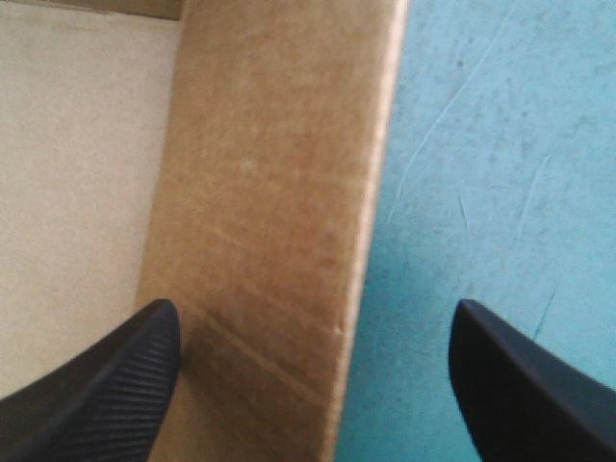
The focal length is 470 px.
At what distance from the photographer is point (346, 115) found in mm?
86

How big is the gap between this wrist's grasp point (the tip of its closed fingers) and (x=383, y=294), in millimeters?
72

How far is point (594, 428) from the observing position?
6.7 cm

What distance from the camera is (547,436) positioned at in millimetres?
77

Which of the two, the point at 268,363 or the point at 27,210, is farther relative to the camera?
the point at 27,210

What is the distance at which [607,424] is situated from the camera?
0.07 m

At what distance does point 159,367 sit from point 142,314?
1.2cm

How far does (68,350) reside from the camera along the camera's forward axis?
7.56 inches

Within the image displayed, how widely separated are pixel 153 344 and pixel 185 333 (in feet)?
0.11

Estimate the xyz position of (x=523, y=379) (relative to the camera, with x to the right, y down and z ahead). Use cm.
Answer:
(3.8, 3.0, 8.5)

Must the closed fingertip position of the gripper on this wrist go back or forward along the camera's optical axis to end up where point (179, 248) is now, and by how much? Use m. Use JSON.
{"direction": "forward", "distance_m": 0.028}

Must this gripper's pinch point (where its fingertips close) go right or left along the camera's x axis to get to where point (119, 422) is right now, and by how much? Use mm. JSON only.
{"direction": "left", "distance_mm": 36}

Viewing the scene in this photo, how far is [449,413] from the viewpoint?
0.19 meters

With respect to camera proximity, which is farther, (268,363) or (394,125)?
(394,125)

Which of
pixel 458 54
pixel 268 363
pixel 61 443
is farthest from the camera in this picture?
pixel 458 54

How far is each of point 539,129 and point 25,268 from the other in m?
0.21

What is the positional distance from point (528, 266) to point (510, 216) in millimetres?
21

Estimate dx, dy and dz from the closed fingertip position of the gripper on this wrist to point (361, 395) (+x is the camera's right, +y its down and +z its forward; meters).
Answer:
(0.020, 0.042, 0.067)

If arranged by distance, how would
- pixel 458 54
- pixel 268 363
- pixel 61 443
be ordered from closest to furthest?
pixel 61 443, pixel 268 363, pixel 458 54

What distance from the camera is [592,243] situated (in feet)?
0.60

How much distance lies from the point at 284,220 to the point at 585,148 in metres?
0.14

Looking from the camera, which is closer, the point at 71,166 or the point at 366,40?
the point at 366,40

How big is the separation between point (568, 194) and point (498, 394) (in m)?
0.12

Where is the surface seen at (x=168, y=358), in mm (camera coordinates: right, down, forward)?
(-33, 36, 114)

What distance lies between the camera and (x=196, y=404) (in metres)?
0.12

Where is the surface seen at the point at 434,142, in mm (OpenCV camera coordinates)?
(49, -26, 185)

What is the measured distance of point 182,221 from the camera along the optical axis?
0.15 metres
